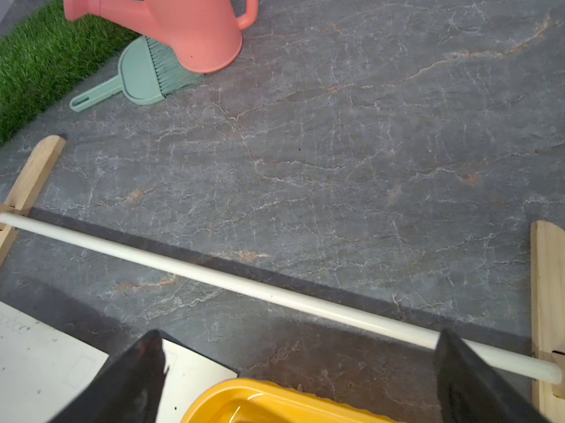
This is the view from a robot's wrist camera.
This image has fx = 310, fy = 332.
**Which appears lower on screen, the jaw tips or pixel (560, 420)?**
pixel (560, 420)

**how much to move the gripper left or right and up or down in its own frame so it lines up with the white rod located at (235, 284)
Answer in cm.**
left 5.9 and down 12.6

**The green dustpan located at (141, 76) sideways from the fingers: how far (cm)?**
left 22.4

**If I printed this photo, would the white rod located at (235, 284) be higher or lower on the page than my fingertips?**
higher

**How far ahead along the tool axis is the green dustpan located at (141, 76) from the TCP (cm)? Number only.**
38.3

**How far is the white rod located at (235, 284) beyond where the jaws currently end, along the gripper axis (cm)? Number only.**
15.3

